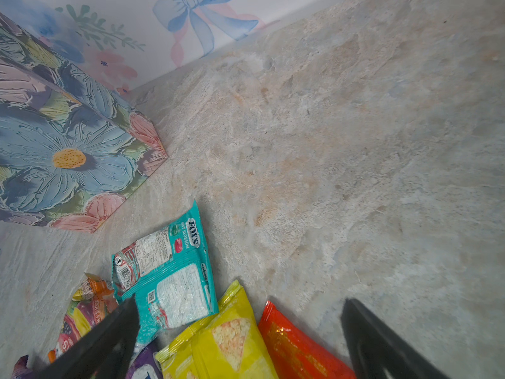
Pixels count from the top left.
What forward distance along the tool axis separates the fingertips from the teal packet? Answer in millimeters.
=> ~144 mm.
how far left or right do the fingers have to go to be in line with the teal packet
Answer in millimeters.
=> Left: 102 mm.
